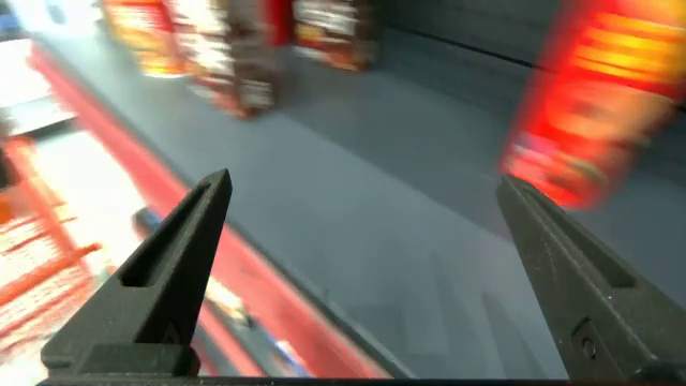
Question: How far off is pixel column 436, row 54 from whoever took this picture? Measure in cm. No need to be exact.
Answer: 43 centimetres

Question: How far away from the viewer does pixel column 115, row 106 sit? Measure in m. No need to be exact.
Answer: 0.40 metres

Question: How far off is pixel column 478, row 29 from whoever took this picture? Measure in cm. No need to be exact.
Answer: 38 centimetres

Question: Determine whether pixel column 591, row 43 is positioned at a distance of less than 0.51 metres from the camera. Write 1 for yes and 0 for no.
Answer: 1

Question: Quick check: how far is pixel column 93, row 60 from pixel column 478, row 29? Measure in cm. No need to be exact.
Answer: 50 centimetres

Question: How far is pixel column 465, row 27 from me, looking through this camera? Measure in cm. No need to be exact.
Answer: 39 centimetres

